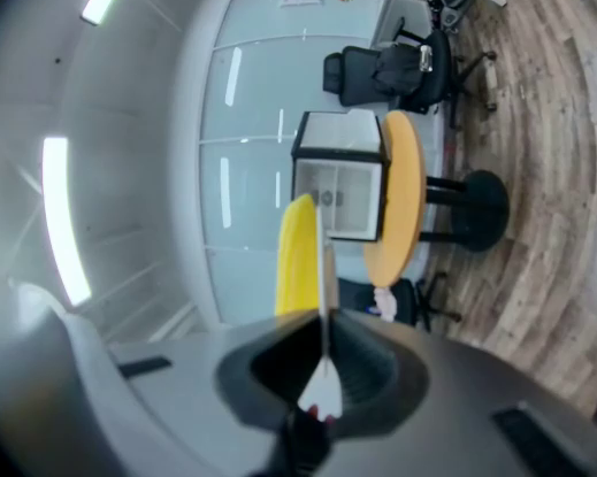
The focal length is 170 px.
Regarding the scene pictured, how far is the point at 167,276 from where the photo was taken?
2048 mm

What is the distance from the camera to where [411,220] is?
48.6 cm

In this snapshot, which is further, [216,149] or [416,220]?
[216,149]

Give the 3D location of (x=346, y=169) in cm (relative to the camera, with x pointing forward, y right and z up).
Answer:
(90.7, 26.8, 39.2)

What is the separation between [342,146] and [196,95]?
68.85 inches

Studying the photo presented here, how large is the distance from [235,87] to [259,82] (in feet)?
0.80

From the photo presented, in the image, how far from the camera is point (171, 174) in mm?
1636

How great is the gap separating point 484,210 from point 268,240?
168.0 cm

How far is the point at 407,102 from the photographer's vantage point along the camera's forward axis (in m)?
0.82

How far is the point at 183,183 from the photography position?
1.64m

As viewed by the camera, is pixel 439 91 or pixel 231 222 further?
pixel 231 222

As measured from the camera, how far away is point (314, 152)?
715 mm

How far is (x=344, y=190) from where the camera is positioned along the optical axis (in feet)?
3.10

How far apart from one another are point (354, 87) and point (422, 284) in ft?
6.00

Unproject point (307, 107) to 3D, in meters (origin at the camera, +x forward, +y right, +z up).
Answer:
(1.204, 0.046, 1.075)

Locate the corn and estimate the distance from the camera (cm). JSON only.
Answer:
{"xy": [296, 259], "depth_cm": 13.7}

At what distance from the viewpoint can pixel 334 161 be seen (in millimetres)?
748

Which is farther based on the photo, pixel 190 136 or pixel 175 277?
pixel 175 277

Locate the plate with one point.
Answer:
(326, 282)
